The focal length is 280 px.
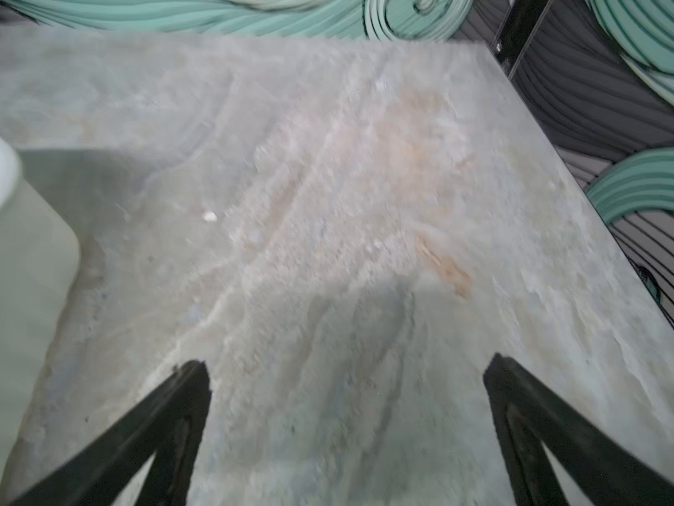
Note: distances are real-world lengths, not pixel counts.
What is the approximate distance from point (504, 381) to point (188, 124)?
305 mm

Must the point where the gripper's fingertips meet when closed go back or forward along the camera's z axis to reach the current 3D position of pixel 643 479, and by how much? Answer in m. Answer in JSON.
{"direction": "back", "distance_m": 0.040}

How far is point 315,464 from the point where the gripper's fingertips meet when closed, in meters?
0.071

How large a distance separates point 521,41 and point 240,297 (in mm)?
467

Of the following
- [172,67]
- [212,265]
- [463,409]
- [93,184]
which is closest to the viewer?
[463,409]

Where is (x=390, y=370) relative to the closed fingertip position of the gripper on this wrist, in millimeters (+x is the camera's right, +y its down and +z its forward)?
(31, 16, 78)

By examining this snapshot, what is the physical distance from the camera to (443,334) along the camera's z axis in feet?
0.615

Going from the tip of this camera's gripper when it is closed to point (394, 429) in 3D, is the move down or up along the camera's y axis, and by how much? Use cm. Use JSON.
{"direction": "down", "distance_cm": 4.0}

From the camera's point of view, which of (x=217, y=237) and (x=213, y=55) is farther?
(x=213, y=55)

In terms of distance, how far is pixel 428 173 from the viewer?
0.267 m

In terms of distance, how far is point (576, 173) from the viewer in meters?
0.313

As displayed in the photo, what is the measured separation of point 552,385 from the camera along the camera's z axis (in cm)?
17.6

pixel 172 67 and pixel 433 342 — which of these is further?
pixel 172 67

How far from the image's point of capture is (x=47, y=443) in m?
0.137

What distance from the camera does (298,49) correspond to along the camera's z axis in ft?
1.241

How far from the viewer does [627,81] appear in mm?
271

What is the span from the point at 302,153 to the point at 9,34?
14.63 inches

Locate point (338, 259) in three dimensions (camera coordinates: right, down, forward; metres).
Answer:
(0.001, 0.005, 0.207)

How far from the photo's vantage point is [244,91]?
1.005 feet

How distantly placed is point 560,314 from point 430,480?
5.61 inches

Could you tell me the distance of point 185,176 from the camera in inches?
9.23

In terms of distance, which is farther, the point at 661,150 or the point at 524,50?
the point at 524,50

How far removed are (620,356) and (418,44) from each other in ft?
1.422

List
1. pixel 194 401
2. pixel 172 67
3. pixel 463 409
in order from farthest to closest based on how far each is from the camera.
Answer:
pixel 172 67
pixel 463 409
pixel 194 401

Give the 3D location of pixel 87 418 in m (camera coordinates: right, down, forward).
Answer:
(-0.125, 0.077, 0.144)

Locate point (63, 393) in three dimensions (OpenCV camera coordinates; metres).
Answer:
(-0.140, 0.067, 0.148)

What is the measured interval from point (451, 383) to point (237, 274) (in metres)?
0.151
